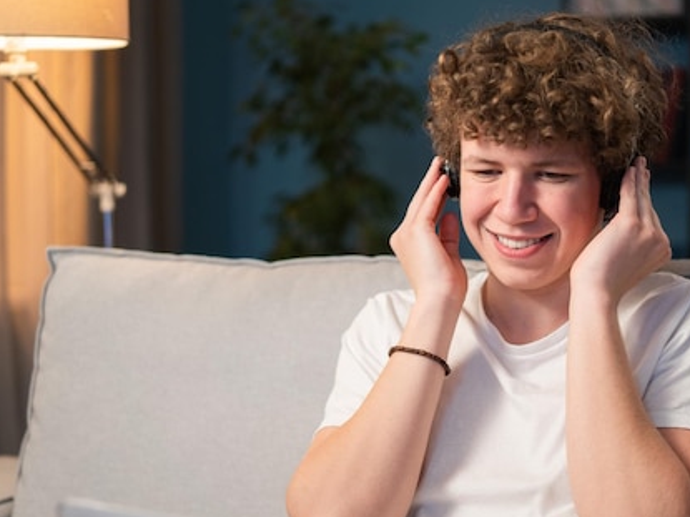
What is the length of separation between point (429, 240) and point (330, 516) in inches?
13.3

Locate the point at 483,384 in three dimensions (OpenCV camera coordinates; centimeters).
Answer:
(15, 14, 149)

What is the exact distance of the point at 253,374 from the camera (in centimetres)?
176

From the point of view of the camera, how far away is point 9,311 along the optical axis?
3.91 m

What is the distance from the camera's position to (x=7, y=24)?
216 cm

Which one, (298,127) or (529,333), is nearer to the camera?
(529,333)

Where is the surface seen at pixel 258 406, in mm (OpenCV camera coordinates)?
(-109, 187, 1743)

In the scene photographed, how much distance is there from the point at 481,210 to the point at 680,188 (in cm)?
389

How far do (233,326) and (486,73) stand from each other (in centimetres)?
53

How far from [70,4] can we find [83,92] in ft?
6.81

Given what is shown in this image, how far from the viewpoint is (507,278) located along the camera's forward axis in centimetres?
147

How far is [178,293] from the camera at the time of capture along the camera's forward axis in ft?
6.13

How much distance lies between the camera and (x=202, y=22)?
539 cm

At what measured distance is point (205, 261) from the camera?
1919 millimetres

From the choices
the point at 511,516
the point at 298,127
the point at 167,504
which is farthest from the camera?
the point at 298,127

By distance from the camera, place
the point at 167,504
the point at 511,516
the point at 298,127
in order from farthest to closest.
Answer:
the point at 298,127, the point at 167,504, the point at 511,516

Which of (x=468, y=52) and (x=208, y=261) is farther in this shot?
(x=208, y=261)

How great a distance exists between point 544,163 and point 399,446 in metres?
0.33

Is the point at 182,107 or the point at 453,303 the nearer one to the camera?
the point at 453,303

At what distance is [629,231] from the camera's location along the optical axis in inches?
56.5

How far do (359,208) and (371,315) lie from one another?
3218 millimetres

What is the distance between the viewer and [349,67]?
15.7 feet

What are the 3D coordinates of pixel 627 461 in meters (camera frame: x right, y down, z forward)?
(0.27, 0.19, 1.30)
